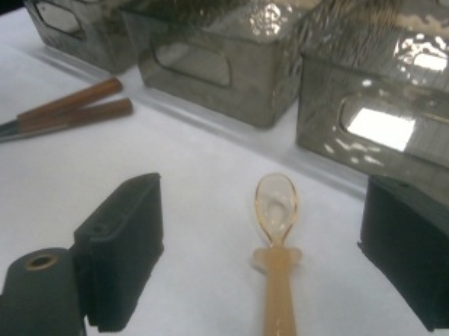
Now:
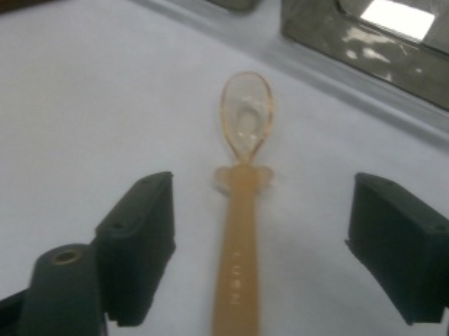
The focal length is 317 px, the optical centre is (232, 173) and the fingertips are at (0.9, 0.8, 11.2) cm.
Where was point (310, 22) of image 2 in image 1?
[318, 136]
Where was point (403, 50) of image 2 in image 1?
[393, 157]
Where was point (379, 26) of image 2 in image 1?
[373, 141]
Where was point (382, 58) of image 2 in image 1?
[379, 163]
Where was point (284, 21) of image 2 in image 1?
[298, 134]
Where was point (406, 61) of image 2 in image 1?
[397, 166]
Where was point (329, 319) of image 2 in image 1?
out of view
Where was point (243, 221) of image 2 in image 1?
[281, 294]
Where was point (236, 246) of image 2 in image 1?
[277, 314]
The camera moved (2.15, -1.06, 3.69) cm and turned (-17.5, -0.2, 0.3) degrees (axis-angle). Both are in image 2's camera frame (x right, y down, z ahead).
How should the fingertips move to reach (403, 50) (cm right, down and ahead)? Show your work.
Same point in image 1: (393, 157)
Lens distortion: small
With the camera's turn undone = (393, 157) rotated by (17.5, 0.2, -0.3) degrees = (405, 54)
Parallax in y = 54 − 50 = 4 px, too small to triangulate
Depth by eye ≈ 15.4 cm
Right of the camera = (x − centre x) × depth / focal length = (403 − 232) × 15.4 / 317 = 8.3 cm
Down from the camera = (y − centre y) × depth / focal length = (50 − 173) × 15.4 / 317 = -6.0 cm
From the fingertips = (right, down, depth) − fingertips = (8.3, -6.0, 15.4) − (0.9, 0.8, 11.2) = (7.4, -6.8, 4.2) cm
Is that point where the fingertips would close? no
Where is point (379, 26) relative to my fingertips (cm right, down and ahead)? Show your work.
Same point in image 1: (373, 141)
Lens distortion: small, but the parallax is too slight for a reliable depth
Depth by eye ≈ 15.3 cm
Right of the camera = (x − centre x) × depth / focal length = (379 − 232) × 15.3 / 317 = 7.1 cm
Down from the camera = (y − centre y) × depth / focal length = (26 − 173) × 15.3 / 317 = -7.1 cm
From the fingertips = (right, down, depth) − fingertips = (7.1, -7.1, 15.3) − (0.9, 0.8, 11.2) = (6.2, -7.9, 4.1) cm
Is that point where the fingertips would close? no
